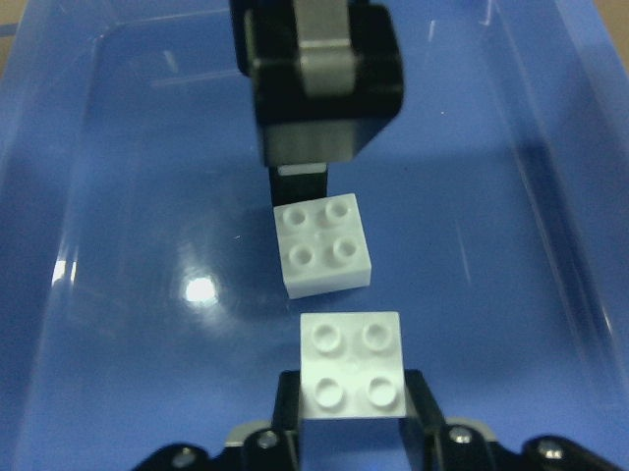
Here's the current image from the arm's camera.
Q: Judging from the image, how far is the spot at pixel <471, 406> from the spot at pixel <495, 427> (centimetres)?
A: roughly 1.0 centimetres
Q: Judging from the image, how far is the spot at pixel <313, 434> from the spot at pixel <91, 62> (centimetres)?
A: roughly 22.9 centimetres
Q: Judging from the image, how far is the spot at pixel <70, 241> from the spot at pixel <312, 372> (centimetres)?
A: roughly 13.1 centimetres
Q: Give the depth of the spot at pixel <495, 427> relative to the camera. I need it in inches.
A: Roughly 6.2 inches from the viewpoint.
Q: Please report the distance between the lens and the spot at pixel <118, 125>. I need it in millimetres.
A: 229 millimetres.
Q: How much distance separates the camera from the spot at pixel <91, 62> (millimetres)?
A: I'd say 247 millimetres.
